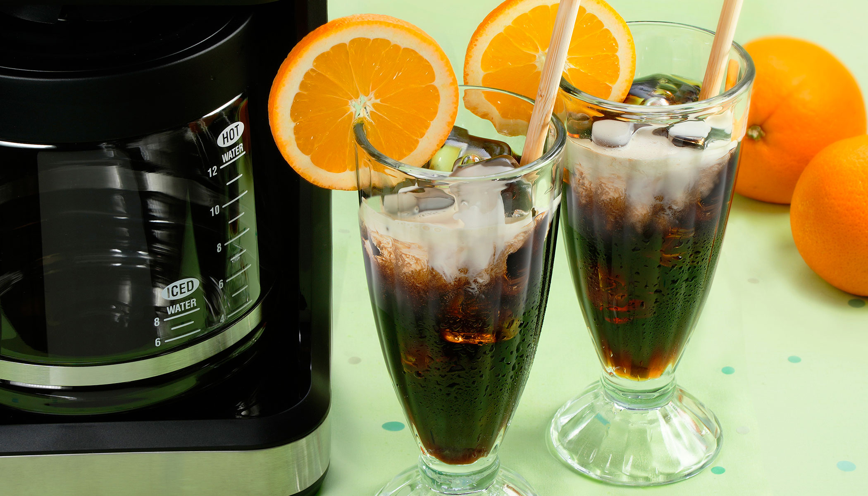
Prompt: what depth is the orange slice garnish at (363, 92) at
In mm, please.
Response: It's about 551 mm away.

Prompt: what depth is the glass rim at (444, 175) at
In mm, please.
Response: It's about 513 mm away.

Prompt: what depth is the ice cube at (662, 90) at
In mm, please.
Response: It's about 607 mm away.

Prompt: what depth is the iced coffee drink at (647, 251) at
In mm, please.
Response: It's about 590 mm away.

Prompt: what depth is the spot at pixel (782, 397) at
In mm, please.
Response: It's about 689 mm away.

